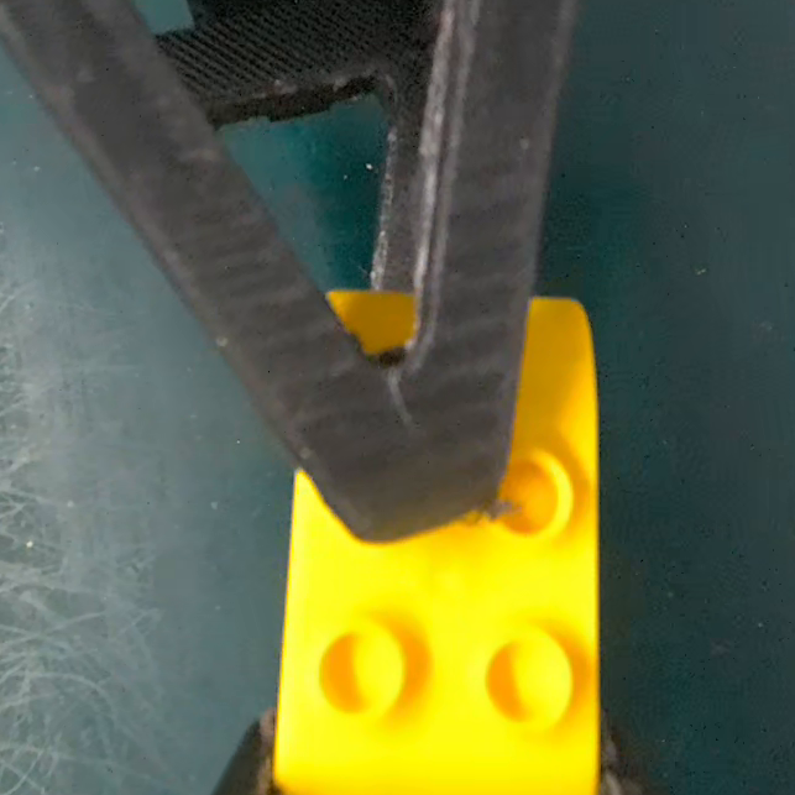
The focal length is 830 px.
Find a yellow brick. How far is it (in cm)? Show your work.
Location: (438, 674)
Opposite edges: (288, 593), (596, 600)
Size in the image = √((596 − 288)² + (600 − 593)²) = 308 px
Real size ≈ 3.2 cm
Distance from the camera = focal length × real size / size in the image = 830 × 3.2 / 308 = 8.6 cm
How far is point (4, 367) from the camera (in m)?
0.192
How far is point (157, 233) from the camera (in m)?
0.069
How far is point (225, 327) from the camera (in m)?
0.072
